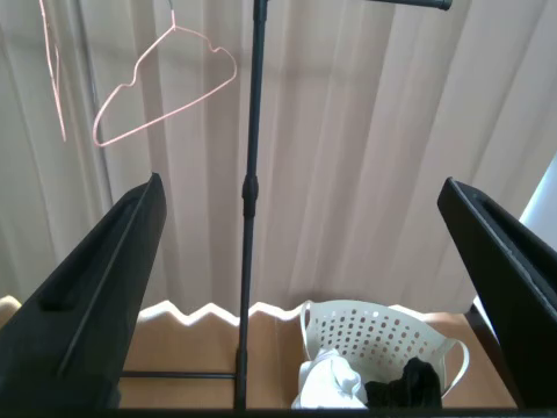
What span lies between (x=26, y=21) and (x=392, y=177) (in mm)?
1089

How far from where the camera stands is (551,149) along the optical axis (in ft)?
3.920

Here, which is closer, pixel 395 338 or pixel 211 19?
pixel 211 19

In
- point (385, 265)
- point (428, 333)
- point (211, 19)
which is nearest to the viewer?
point (211, 19)

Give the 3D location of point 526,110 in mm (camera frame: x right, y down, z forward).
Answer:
(728, -288, 1118)

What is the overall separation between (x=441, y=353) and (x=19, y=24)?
1426 millimetres

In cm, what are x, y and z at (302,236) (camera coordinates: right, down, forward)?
(8.3, 9.8, 134.5)

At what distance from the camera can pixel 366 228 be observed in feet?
4.392

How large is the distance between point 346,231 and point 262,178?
358 millimetres

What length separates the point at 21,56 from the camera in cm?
95.8

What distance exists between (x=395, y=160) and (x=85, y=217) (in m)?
1.024

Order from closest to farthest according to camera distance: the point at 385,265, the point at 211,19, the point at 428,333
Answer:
the point at 211,19 < the point at 428,333 < the point at 385,265

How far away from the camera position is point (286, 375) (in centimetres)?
135.1

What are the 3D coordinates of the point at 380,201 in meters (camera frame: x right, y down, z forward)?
(0.339, -0.024, 1.275)

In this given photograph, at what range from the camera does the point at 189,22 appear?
95.0cm

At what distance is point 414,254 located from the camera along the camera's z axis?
4.675 feet

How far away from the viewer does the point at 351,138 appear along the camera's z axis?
3.766ft

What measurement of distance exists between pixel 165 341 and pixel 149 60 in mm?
979

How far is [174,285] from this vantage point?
144.2cm

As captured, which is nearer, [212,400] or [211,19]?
[211,19]

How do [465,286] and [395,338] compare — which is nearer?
[395,338]

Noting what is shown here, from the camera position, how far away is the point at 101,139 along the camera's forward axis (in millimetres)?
1081

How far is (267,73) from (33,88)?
0.630 meters
